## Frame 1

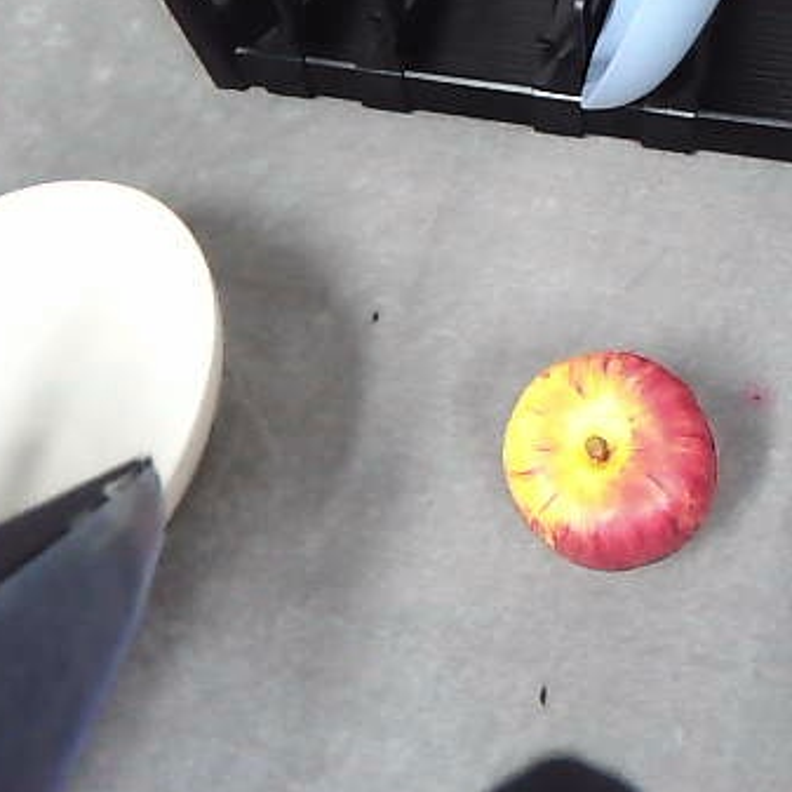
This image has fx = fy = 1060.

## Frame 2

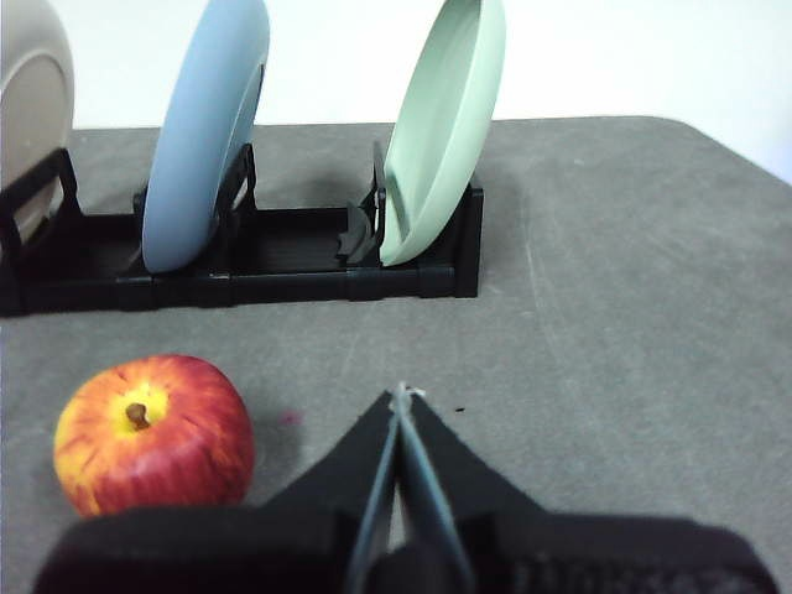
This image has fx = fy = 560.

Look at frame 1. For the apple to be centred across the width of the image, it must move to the left.
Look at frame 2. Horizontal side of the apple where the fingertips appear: right
